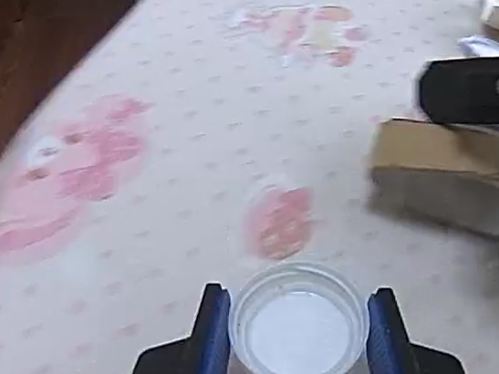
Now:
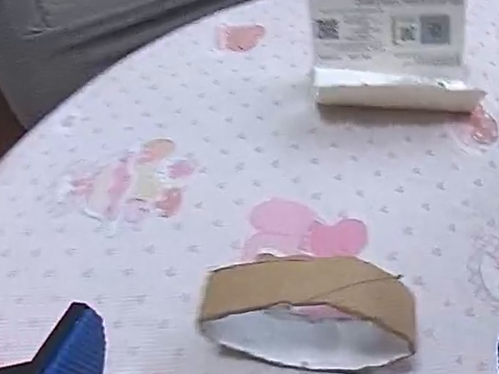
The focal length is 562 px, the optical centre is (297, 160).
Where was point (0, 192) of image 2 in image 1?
[171, 4]
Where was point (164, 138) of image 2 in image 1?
[342, 6]
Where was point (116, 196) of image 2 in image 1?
[290, 37]
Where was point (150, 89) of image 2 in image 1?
out of view
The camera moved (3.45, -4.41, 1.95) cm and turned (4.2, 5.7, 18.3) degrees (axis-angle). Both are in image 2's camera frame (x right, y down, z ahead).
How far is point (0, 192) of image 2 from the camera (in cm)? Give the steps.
Match in image 1: (171, 4)
Lens distortion: too large to triangulate
Depth by eye ≈ 23.3 cm
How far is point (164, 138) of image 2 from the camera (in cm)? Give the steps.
Match in image 1: (342, 6)
Lens distortion: too large to triangulate
Depth by eye ≈ 25.3 cm
